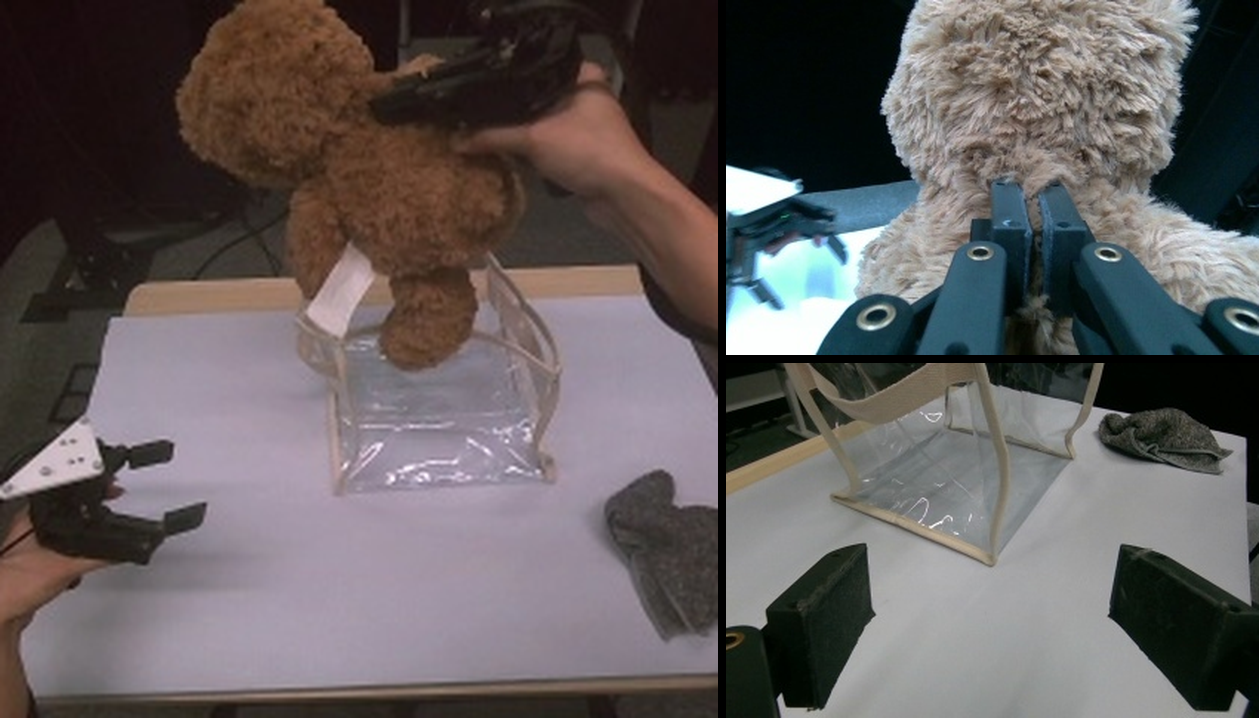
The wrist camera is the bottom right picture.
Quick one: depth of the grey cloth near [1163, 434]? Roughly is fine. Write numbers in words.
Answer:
Four hundred forty millimetres
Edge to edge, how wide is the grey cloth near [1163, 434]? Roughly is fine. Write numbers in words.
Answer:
Seventy-eight millimetres
